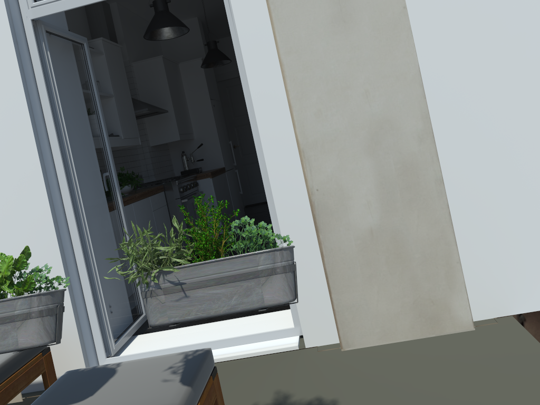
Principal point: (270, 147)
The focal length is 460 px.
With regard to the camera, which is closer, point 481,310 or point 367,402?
point 367,402

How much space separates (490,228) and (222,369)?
1.51m

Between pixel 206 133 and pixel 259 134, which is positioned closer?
pixel 259 134

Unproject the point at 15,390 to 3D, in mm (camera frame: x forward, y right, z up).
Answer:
(2090, -1145, -1095)

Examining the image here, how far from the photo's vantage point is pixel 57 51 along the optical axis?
10814mm

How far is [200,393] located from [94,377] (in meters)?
0.43

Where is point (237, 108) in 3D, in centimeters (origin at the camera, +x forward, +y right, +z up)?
(850, -59, 71)

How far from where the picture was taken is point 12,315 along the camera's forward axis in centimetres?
140

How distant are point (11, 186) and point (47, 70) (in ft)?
2.26

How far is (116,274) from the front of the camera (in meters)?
8.40

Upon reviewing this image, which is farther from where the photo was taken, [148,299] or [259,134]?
[259,134]

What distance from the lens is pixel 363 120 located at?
2229mm

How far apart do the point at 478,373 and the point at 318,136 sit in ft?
3.92

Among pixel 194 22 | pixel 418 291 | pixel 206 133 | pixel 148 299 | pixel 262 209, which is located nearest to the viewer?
pixel 148 299

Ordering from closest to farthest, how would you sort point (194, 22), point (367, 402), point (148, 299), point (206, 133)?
point (148, 299) < point (367, 402) < point (206, 133) < point (194, 22)

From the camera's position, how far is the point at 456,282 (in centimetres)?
221

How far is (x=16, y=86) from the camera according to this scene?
252cm

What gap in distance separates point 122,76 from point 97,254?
18.9 ft

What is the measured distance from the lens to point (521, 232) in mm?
2252

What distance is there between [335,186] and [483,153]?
0.74m

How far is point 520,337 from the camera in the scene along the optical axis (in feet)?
6.73

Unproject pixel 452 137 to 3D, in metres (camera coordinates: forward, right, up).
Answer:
(2.27, 0.89, 0.05)

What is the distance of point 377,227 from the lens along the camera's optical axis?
2.24m
